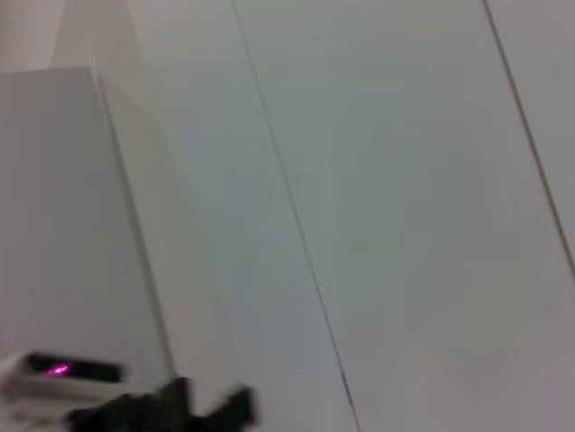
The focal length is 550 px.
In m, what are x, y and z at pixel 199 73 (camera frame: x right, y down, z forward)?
(-0.142, -0.230, 0.892)

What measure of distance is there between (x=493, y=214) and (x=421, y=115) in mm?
118

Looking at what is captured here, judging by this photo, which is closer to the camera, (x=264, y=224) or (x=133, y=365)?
(x=264, y=224)

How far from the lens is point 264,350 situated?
91.3 centimetres

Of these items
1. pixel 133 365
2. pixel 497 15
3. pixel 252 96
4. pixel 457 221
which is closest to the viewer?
pixel 497 15

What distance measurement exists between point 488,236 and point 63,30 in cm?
148.6

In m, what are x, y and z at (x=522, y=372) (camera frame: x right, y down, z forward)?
(0.213, 0.142, 0.499)

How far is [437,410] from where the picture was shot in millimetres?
599

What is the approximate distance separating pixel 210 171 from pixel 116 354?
0.648m

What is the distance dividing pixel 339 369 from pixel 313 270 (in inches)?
5.42

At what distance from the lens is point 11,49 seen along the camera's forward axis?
2.315 meters

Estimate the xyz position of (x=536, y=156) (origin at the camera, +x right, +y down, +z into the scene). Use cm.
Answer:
(20.2, -4.8, 44.8)

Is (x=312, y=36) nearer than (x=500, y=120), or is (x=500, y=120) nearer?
(x=500, y=120)

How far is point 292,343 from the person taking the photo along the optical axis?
2.720 ft

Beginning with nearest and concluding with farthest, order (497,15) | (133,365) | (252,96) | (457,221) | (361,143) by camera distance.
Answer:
(497,15) < (457,221) < (361,143) < (252,96) < (133,365)

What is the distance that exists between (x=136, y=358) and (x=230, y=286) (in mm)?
527

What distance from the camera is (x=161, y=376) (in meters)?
1.379

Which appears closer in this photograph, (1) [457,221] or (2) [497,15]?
(2) [497,15]

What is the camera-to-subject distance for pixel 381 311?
644 millimetres

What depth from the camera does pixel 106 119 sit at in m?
1.431

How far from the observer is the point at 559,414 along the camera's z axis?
0.475 m

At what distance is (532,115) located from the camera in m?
0.442

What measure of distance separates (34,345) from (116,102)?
1.976 feet
